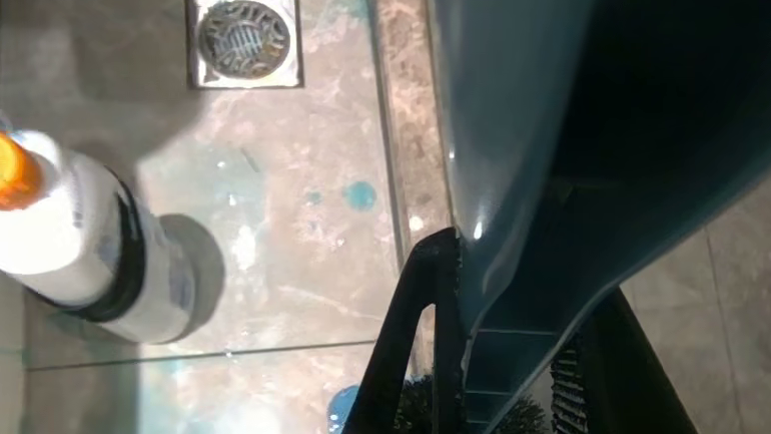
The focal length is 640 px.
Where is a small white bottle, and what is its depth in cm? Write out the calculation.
Location: (71, 237)
Edges: (31, 289), (107, 170)
Apparent size = sqrt((107 - 31)^2 + (289 - 170)^2) = 141 px
Actual size ≈ 7.6 cm
Depth = focal length * actual size / apparent size = 640 * 7.6 / 141 = 34.5 cm
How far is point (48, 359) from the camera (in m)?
0.511
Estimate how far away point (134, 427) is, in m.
0.512
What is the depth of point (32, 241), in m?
0.305
